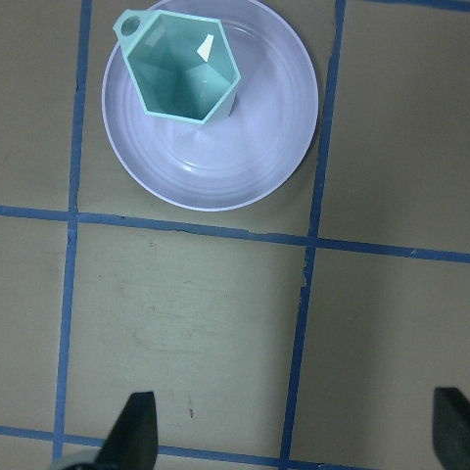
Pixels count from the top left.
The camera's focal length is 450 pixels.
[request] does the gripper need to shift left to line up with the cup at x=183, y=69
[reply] yes
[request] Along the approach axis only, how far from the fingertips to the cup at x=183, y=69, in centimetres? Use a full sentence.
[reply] To be level with the cup at x=183, y=69, the gripper must still advance 29.2 centimetres.
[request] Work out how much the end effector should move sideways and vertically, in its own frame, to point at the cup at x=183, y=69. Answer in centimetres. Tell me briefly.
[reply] Move the gripper 8.3 centimetres left and 18.5 centimetres up.
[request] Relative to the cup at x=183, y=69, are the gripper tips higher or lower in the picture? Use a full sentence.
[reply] In the picture, the gripper tips appear lower than the cup at x=183, y=69.
